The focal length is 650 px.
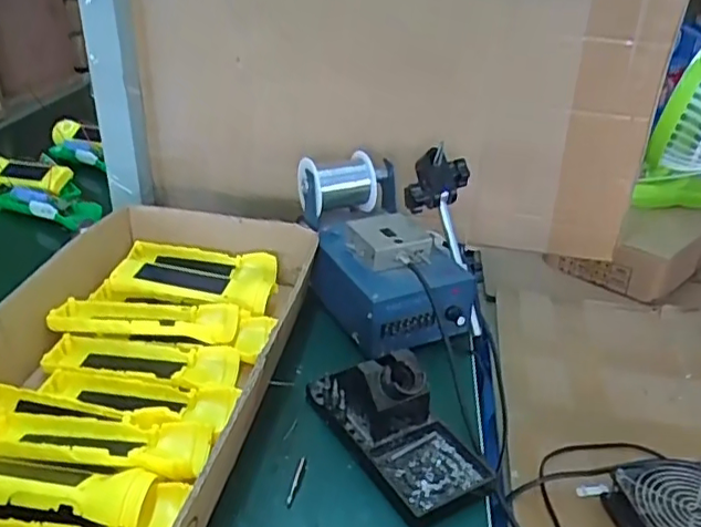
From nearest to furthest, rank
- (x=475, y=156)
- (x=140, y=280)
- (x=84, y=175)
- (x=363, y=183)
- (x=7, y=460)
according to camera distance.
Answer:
(x=7, y=460) → (x=140, y=280) → (x=363, y=183) → (x=475, y=156) → (x=84, y=175)

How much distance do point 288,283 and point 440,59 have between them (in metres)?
0.290

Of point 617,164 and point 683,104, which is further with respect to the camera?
point 683,104

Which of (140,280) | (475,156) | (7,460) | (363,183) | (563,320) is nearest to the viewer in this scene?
(7,460)

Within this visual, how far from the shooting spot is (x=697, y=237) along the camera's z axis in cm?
119.3

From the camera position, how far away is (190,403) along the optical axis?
0.523 meters

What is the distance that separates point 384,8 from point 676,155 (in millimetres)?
976

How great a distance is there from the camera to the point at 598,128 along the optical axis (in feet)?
2.433

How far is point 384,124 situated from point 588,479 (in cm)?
47.0

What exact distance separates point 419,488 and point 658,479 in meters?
0.345

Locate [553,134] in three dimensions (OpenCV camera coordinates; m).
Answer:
(0.229, -0.145, 0.734)

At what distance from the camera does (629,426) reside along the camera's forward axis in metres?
0.816

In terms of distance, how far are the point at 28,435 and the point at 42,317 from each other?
13.3 centimetres

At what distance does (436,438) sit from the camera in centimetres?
51.5

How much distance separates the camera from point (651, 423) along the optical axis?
32.65 inches

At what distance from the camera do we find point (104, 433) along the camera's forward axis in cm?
48.1

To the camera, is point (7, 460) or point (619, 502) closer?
point (7, 460)

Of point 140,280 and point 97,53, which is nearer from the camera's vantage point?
point 140,280

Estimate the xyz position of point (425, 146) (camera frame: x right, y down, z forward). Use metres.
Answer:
(0.094, -0.148, 0.823)

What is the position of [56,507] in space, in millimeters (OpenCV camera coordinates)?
(-185, 153, 410)

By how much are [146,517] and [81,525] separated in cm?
3.8

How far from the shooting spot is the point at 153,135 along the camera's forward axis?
0.843m

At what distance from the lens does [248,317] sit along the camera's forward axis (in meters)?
0.612
